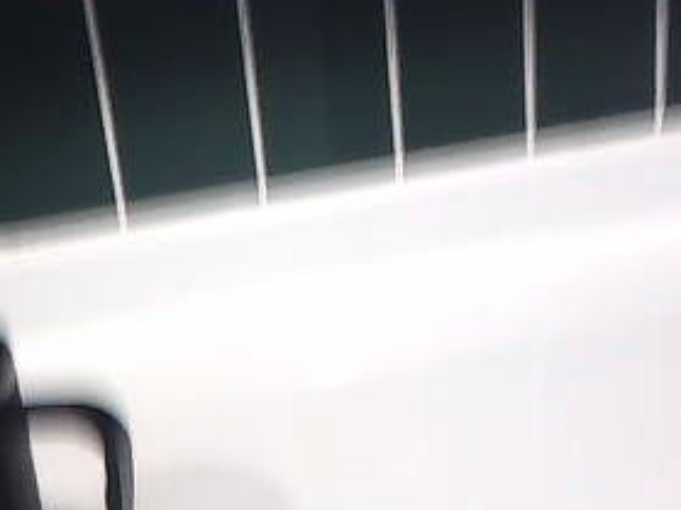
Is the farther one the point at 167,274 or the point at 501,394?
the point at 167,274

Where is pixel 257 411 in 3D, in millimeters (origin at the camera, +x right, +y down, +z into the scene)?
(-37, 70, 498)

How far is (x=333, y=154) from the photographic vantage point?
59.4cm

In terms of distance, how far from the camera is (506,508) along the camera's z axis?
421 millimetres

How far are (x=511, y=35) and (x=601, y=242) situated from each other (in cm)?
13.1

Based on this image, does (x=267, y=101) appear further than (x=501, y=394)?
Yes

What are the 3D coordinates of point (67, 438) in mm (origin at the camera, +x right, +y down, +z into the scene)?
(-122, 82, 490)

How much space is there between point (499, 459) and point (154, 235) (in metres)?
0.222

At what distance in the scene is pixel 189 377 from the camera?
53.3 centimetres

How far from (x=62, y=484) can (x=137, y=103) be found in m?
0.200

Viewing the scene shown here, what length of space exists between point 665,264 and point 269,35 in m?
0.244

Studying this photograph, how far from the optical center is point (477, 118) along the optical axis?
61.0 cm

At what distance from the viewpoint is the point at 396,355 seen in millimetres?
539

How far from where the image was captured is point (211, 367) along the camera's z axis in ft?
1.779

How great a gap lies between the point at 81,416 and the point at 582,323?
0.308 metres

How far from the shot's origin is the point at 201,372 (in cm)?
53.7

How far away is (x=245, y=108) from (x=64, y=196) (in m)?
0.104

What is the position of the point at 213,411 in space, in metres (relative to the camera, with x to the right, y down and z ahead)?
(-0.058, 0.071, 0.501)

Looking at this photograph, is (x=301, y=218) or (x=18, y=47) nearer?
(x=18, y=47)

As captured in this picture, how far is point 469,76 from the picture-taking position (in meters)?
0.601

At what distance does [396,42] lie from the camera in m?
0.582
